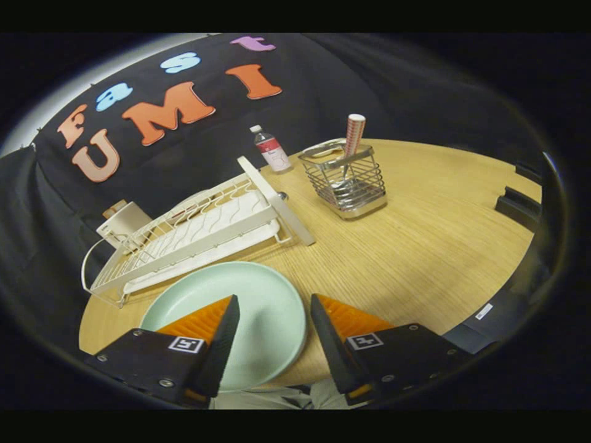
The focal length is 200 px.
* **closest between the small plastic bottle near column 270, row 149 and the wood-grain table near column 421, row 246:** the wood-grain table
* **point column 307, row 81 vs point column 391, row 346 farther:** point column 307, row 81
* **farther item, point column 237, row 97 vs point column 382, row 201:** point column 237, row 97
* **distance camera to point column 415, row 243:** 0.201 meters
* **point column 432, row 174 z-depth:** 0.304 meters
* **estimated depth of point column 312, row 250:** 0.258 meters
